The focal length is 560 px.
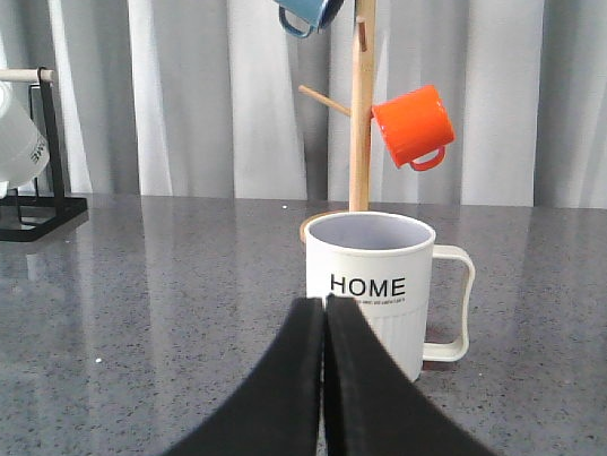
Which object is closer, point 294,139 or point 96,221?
point 96,221

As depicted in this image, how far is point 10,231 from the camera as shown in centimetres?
61.9

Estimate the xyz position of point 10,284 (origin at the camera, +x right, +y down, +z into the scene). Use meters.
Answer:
(-0.263, 0.050, 0.517)

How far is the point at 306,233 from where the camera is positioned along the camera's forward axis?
1.134 ft

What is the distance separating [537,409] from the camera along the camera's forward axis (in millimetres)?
339

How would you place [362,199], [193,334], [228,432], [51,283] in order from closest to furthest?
[228,432], [193,334], [51,283], [362,199]

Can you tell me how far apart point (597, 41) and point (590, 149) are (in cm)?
13.6

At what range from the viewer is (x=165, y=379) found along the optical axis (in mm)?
372

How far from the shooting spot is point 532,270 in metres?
0.540

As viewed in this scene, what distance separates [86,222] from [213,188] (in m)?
0.196

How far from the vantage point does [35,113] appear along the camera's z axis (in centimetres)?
65.9

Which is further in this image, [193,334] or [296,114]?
[296,114]

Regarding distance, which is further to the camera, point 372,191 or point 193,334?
point 372,191

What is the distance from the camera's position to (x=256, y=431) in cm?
6.8

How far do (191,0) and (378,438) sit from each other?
2.499ft

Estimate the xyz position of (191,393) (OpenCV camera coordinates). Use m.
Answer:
(-0.070, 0.103, 0.356)

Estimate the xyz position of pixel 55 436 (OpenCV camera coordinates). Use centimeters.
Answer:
(-13.7, 11.5, 32.1)

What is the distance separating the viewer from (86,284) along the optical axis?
1.689 ft

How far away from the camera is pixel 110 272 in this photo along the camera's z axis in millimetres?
540

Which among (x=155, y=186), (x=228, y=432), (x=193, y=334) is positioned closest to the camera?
(x=228, y=432)

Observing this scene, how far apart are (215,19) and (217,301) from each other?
44.0 centimetres

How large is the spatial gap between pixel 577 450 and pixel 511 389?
0.057 m

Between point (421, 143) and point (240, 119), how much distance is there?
30.1 centimetres
